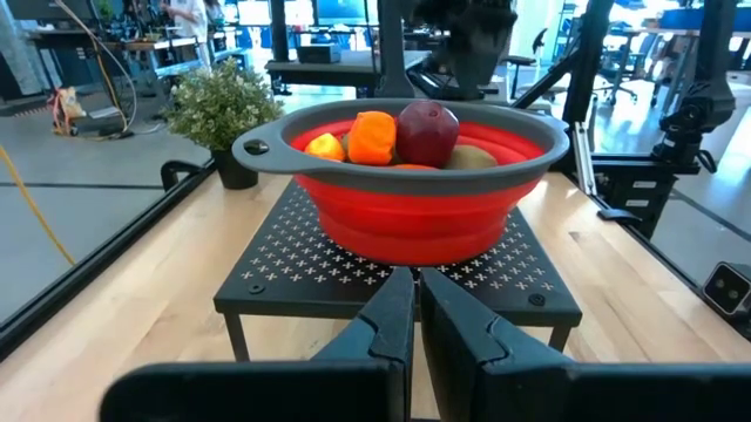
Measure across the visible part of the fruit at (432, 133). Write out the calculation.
True size ≈ 4.3 cm
Edge pixels: (398, 128), (456, 138)
Apparent size = √((456 - 398)² + (138 - 128)²) = 59 px
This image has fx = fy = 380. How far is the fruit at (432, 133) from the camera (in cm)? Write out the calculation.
Depth = focal length · true size / apparent size = 380 · 4.3 / 59 = 27.7 cm
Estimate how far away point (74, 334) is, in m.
0.38
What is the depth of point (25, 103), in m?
4.31
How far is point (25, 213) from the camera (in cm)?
243.6
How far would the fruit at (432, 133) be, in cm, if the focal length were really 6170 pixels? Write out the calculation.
Depth = focal length · true size / apparent size = 6170 · 4.3 / 59 = 449.7 cm
